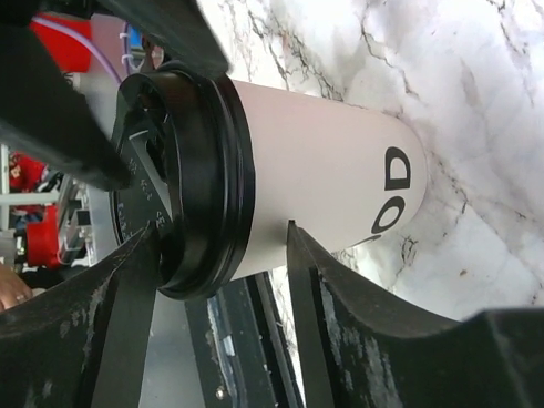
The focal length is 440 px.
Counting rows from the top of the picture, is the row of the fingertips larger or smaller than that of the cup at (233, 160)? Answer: The row number is larger for the fingertips.
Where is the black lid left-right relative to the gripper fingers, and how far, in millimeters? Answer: With respect to the gripper tips, the lateral displacement of the black lid is 11 mm left.
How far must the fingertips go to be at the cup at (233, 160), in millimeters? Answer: Distance from the claw tips to the cup at (233, 160) is estimated at 33 mm.
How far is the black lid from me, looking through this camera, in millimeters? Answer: As far as I can tell, the black lid is 129 mm from the camera.
